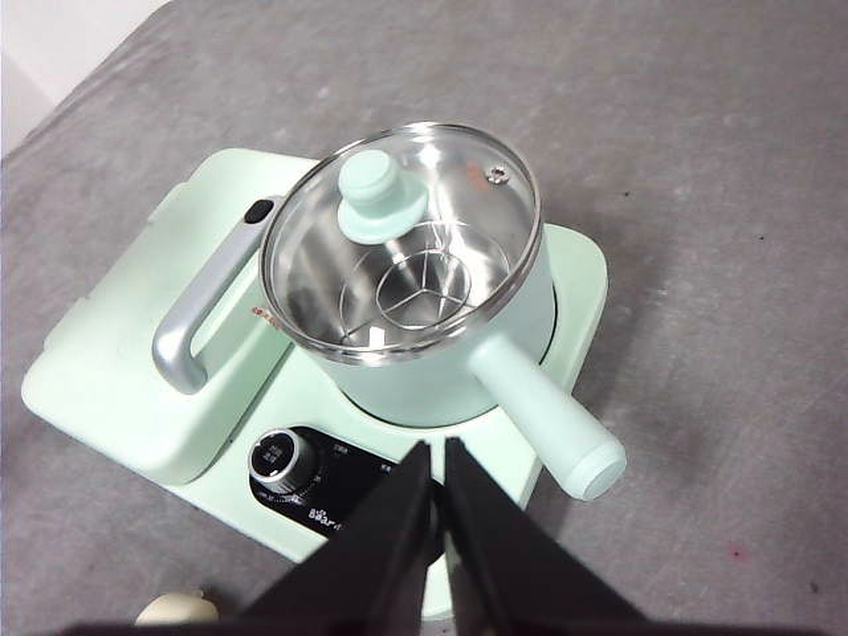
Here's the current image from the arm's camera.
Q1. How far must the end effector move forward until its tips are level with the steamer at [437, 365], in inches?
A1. 6.1in.

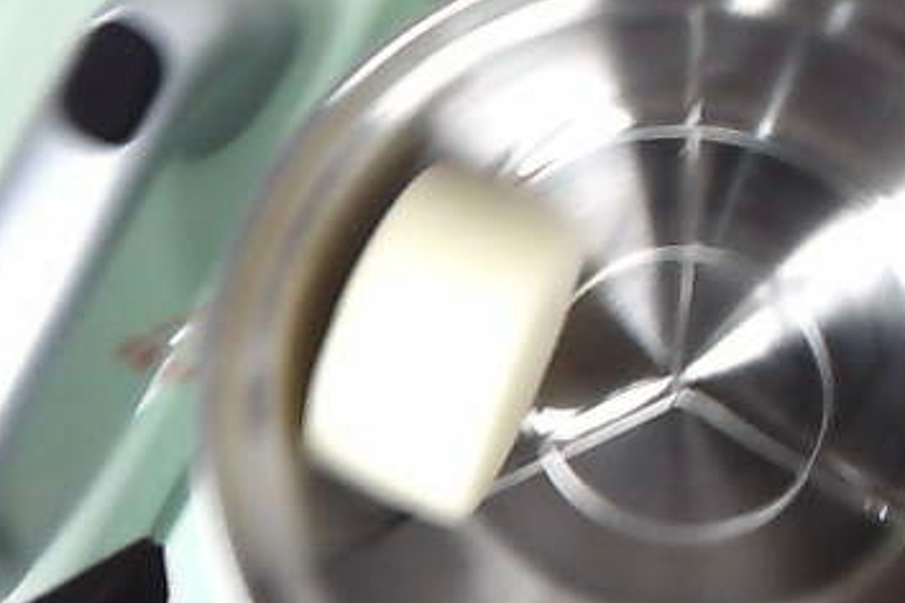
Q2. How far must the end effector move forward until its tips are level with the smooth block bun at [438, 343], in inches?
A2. 2.8in.

